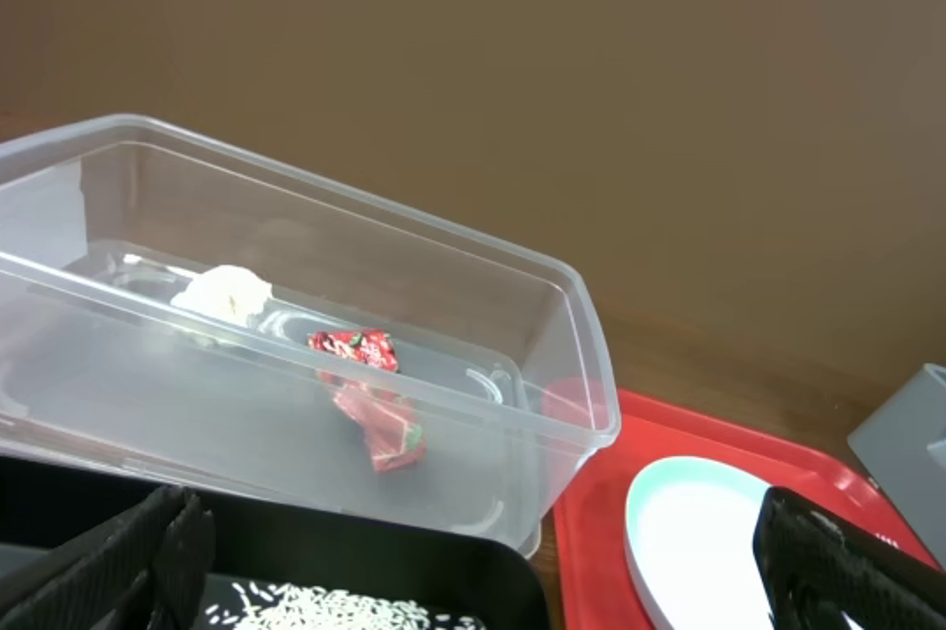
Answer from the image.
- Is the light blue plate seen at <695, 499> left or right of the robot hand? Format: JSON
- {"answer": "right"}
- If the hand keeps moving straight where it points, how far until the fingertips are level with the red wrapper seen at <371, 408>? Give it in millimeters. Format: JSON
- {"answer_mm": 127}
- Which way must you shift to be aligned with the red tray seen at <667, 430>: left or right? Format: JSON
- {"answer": "right"}
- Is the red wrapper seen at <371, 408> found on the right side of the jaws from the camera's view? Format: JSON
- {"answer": false}
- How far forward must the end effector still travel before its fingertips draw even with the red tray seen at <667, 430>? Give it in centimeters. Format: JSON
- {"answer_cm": 29.7}
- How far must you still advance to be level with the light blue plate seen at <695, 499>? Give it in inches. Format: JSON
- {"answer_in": 8.6}
